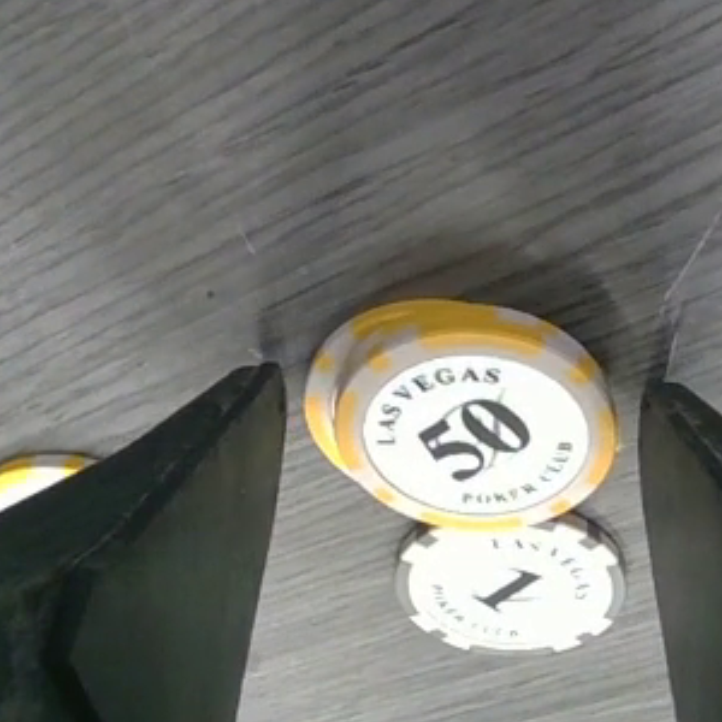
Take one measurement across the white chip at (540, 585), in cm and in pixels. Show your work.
Physical span ≈ 3.8 cm
Edges: (401, 597), (621, 579)
Apparent span = √((621 - 401)² + (597 - 579)²) = 221 px
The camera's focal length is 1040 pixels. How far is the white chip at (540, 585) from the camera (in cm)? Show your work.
Depth = focal length · physical span / apparent span = 1040 · 3.8 / 221 = 17.9 cm
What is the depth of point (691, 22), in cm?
11.8
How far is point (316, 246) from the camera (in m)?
0.140
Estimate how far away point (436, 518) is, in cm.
15.8
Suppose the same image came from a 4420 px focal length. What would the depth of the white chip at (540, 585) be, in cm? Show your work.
Depth = focal length · physical span / apparent span = 4420 · 3.8 / 221 = 76.0 cm
